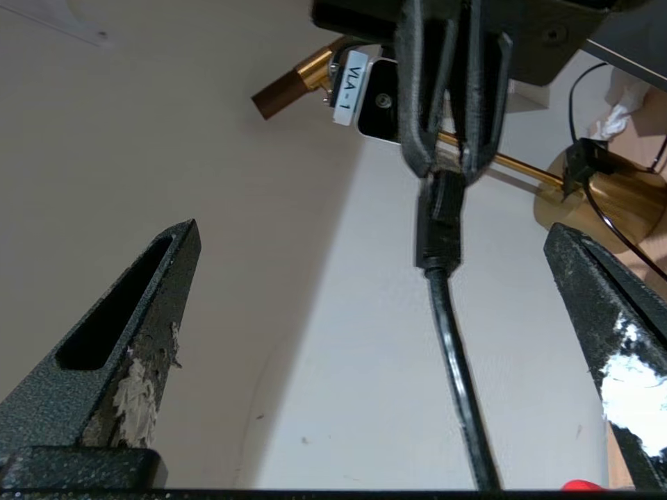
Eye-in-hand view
The real-world distance between the point at <666, 75> and the point at <111, 64> is approximately 65 cm.
The distance from the camera to the point at <666, 75> is 50 cm.
The point at <520, 253> sits 57 cm from the camera.
Ranking the point at <570, 202> and the point at <174, 422> by depth, the farther comes out as the point at <570, 202>.
The distance from the camera to the point at <519, 226> is 59 cm.
From where the picture was taken, the point at <577, 164> is about 56 cm away.
The point at <111, 64> sits 56 cm from the camera.
